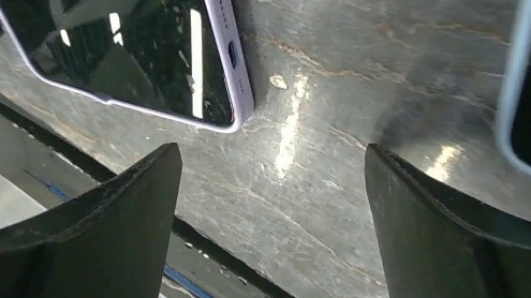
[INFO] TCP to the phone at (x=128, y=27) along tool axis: 5.1 cm
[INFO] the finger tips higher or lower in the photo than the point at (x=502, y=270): Higher
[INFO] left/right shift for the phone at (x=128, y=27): Left 5.8 cm
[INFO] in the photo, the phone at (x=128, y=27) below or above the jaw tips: Above
